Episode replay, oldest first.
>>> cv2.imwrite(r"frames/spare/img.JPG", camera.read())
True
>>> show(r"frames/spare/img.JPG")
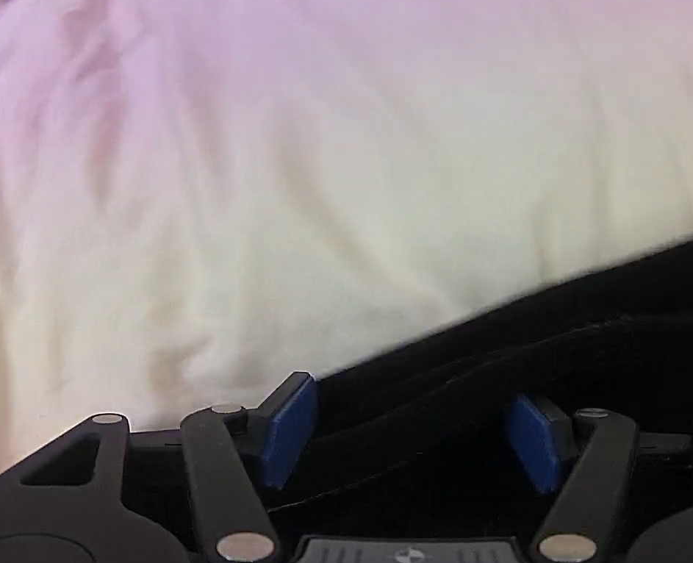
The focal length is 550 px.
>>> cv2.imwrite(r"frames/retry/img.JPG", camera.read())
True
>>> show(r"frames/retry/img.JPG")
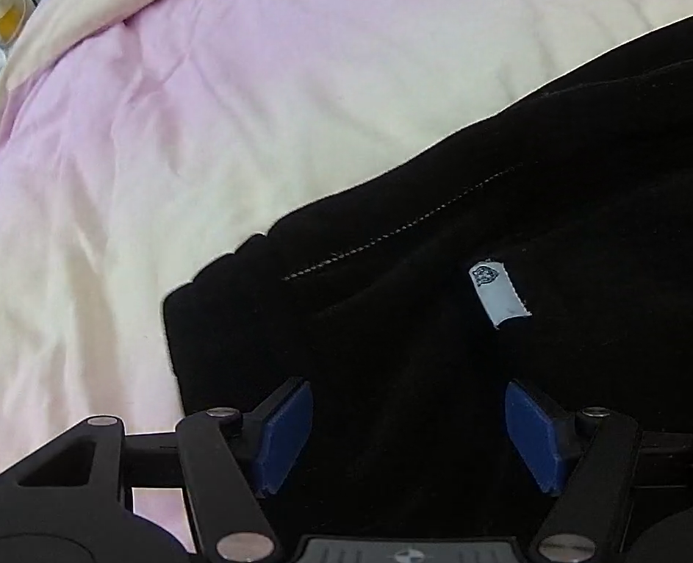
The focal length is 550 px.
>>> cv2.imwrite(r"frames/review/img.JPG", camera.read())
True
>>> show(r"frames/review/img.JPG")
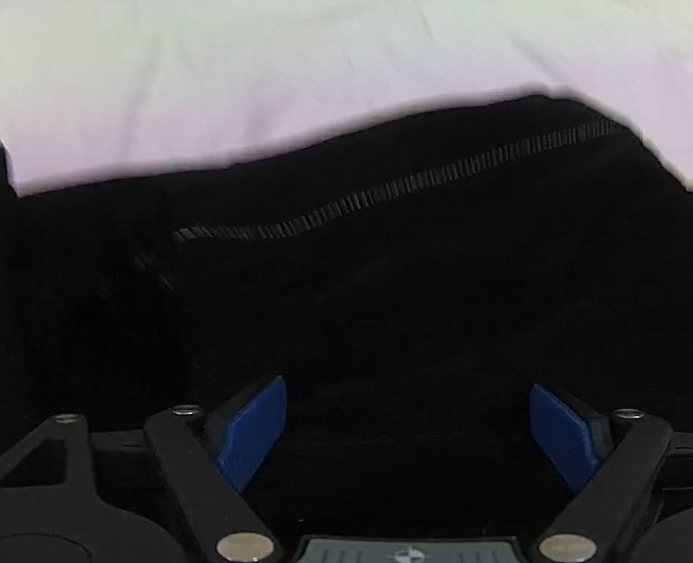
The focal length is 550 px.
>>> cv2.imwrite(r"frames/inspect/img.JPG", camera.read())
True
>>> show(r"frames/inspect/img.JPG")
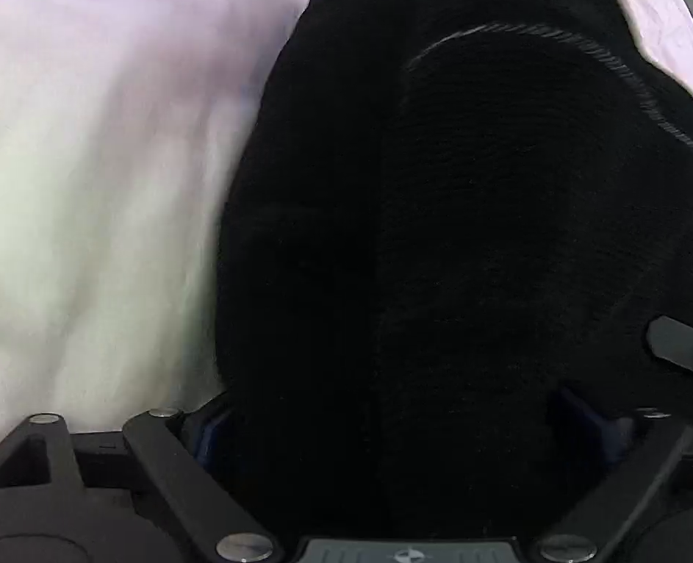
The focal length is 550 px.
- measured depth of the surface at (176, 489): 0.078 meters
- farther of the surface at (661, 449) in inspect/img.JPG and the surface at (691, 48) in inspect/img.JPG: the surface at (691, 48) in inspect/img.JPG
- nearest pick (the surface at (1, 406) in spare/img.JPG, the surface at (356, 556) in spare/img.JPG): the surface at (356, 556) in spare/img.JPG
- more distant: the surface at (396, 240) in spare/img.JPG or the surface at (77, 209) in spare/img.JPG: the surface at (77, 209) in spare/img.JPG
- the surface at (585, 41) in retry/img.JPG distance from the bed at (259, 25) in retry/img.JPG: 0.287 meters
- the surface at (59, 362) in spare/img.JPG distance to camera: 0.240 meters
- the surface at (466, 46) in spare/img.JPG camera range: 0.271 meters
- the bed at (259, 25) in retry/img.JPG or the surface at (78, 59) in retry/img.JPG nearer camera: the bed at (259, 25) in retry/img.JPG
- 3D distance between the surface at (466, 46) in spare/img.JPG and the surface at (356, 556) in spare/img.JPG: 0.268 meters
